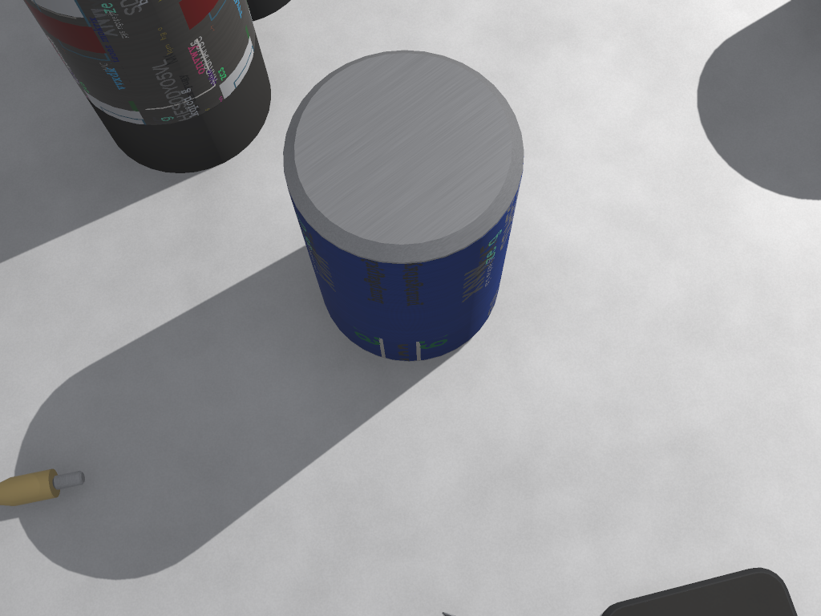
Q: what depth is the point at (206, 8) at
In centimetres, please.
A: 31.2
Q: Can you tell me whether the point at (528, 171) or the point at (130, 88) is closer to the camera?
A: point at (130, 88)
Q: Which of the can at (406, 198) or the plug at (37, 486) is the shorter distance from the camera?
A: can
Q: closer to camera: the point at (256, 83) or the point at (483, 184)?
A: point at (483, 184)
Q: Check which of the point at (318, 158) and the point at (203, 84) is farther from the camera.
A: point at (203, 84)
